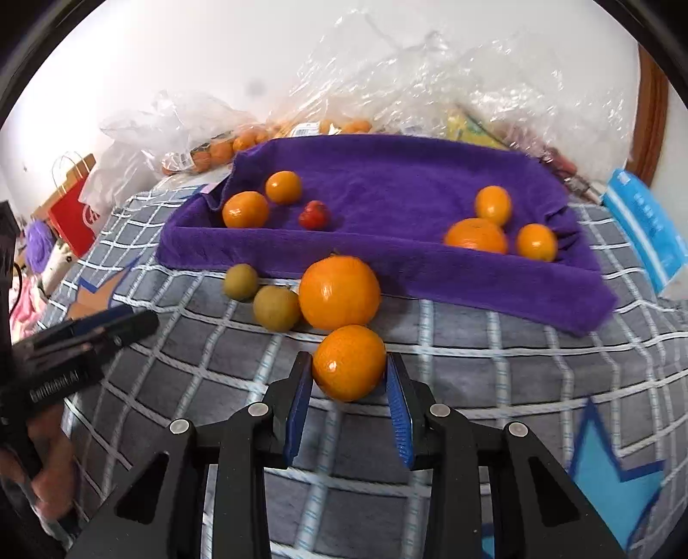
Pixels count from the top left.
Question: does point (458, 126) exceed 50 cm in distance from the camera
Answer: no

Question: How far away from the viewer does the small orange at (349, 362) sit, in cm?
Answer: 10.6 cm

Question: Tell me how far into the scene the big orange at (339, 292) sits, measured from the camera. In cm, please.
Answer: 12.9 cm

